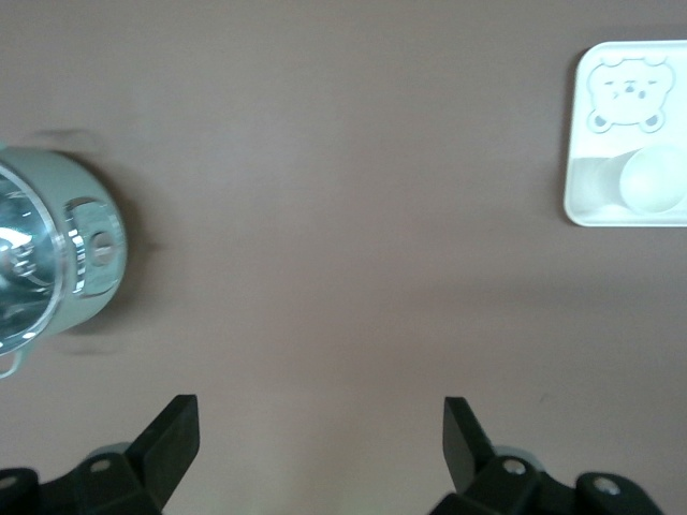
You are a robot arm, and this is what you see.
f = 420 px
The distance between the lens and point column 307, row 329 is 59 cm.
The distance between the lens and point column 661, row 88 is 51 cm.
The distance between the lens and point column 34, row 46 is 54 cm.
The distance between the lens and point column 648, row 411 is 59 cm.
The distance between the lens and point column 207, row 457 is 65 cm.
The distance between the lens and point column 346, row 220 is 56 cm.
